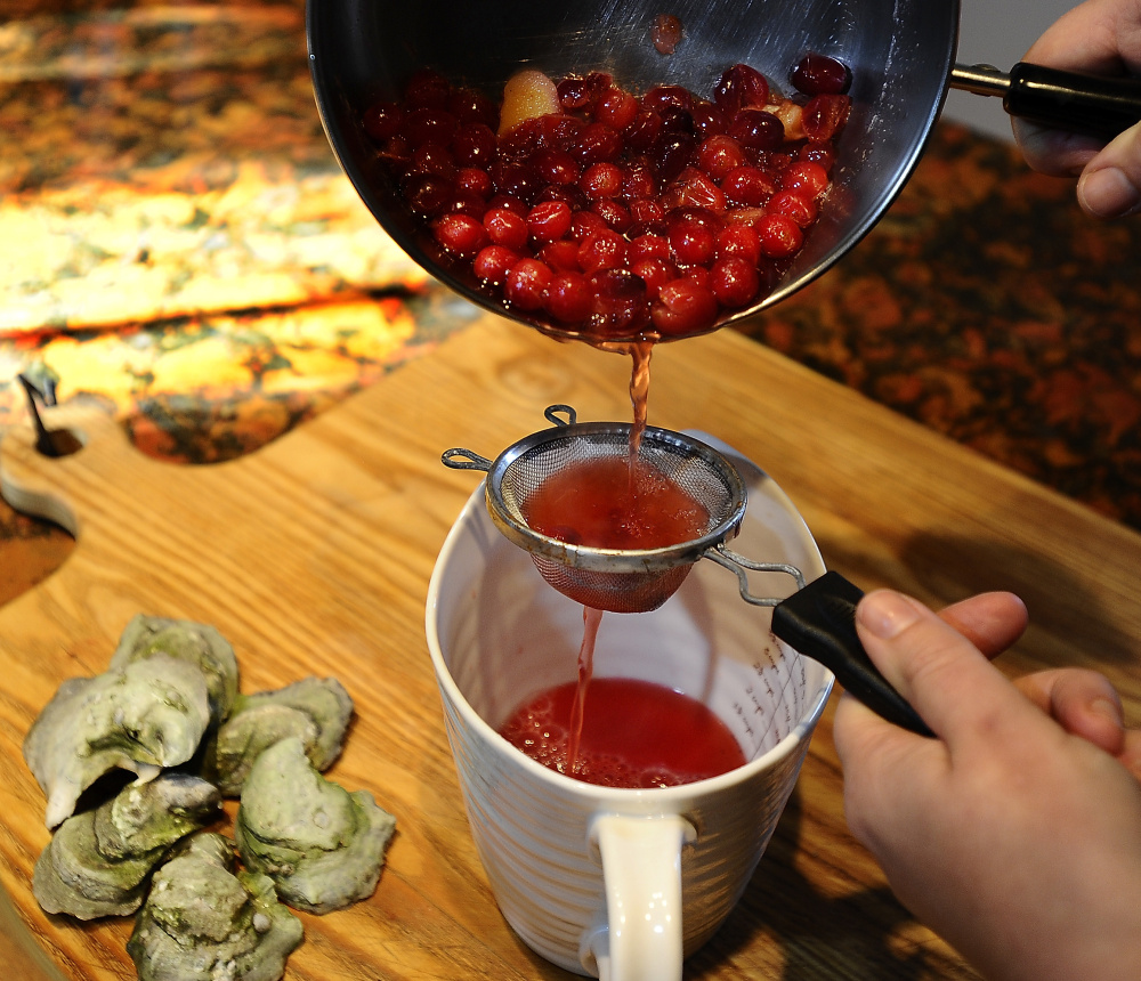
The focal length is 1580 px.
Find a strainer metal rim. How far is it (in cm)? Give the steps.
Location: (614, 554)
Endpoints: (486, 500), (744, 509)
Apparent span = sqrt((744 - 486)**2 + (509 - 500)**2) = 258 px
Real span ~ 7.0 cm
Distance = focal length * real span / apparent span = 1580 * 7.0 / 258 = 42.9 cm
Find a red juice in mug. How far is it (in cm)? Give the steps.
Location: (625, 735)
Endpoints: (507, 721), (739, 746)
Apparent span = sqrt((739 - 507)**2 + (746 - 721)**2) = 233 px
Real span ~ 7.2 cm
Distance = focal length * real span / apparent span = 1580 * 7.2 / 233 = 48.8 cm
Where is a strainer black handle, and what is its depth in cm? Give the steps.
Location: (841, 646)
Endpoints: (796, 591), (921, 735)
Apparent span = sqrt((921 - 796)**2 + (735 - 591)**2) = 191 px
Real span ~ 4.5 cm
Distance = focal length * real span / apparent span = 1580 * 4.5 / 191 = 37.2 cm
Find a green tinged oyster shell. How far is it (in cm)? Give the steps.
Location: (116, 727)
Endpoints: (32, 772), (203, 681)
Apparent span = sqrt((203 - 32)**2 + (772 - 681)**2) = 194 px
Real span ~ 5.6 cm
Distance = focal length * real span / apparent span = 1580 * 5.6 / 194 = 45.6 cm
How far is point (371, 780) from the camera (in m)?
0.491
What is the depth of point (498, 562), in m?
0.454
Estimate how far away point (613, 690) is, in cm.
50.4
